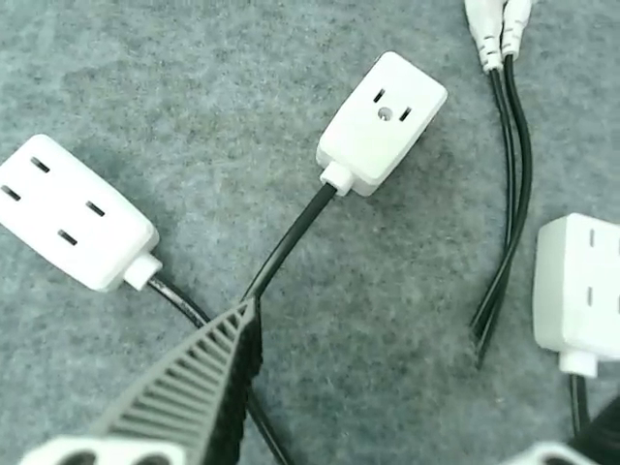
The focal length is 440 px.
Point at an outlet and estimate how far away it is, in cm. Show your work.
Position in the image: (59, 207)
Edge pixels: (46, 259), (107, 183)
Size in the image = sqrt((107 - 46)^2 + (259 - 183)^2) = 97 px
Real size: about 2.5 cm
Distance from the camera = focal length * real size / size in the image = 440 * 2.5 / 97 = 11.3 cm
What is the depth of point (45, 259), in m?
0.126
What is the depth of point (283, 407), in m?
0.125
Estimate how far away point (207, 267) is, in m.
0.131
